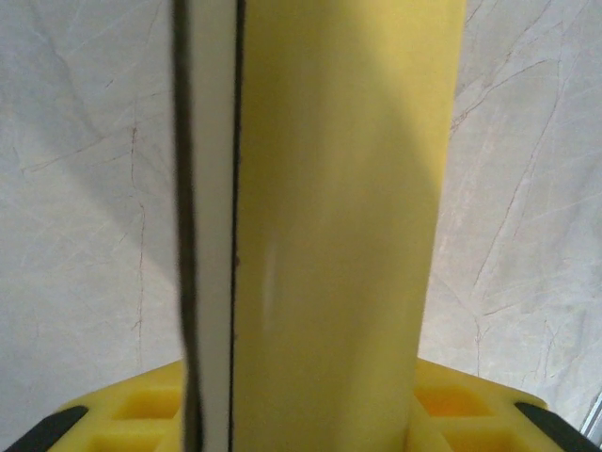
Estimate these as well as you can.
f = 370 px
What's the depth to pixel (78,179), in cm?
17.7

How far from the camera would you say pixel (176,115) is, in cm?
17.2

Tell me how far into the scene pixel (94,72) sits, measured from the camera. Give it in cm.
16.9

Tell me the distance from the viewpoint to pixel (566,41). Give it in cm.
17.0

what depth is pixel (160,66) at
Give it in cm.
16.9

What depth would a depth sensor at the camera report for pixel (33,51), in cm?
16.6

